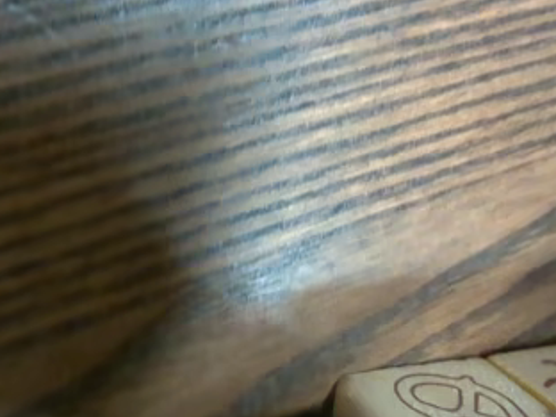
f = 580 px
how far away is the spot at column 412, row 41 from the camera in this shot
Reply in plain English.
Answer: It's 0.086 meters away.
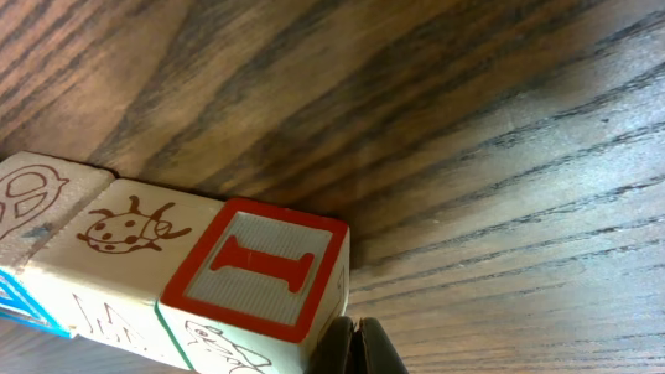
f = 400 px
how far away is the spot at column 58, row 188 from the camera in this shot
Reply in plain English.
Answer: It's 0.096 meters away.
